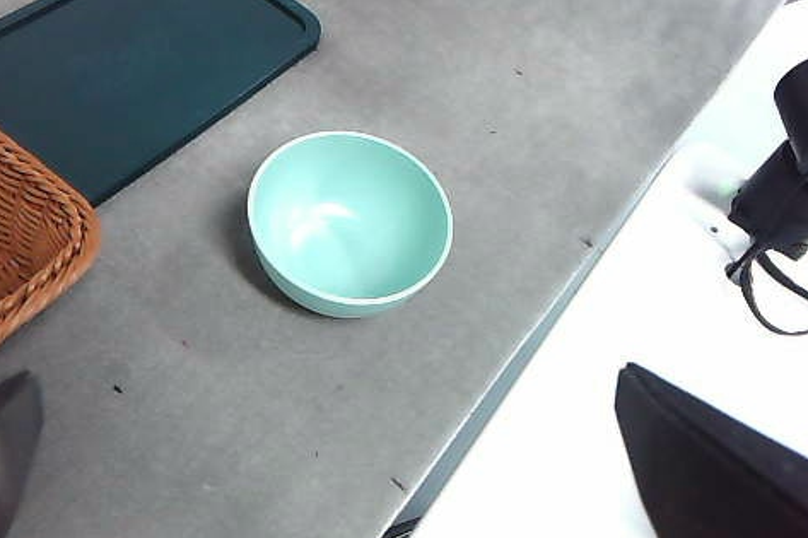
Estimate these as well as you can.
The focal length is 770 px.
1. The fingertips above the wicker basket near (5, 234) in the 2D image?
no
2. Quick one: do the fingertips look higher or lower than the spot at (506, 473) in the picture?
higher
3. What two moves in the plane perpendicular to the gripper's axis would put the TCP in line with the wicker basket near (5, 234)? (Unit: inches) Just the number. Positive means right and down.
[-7.2, 3.9]
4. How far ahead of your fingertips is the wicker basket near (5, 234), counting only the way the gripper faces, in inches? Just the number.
11.7
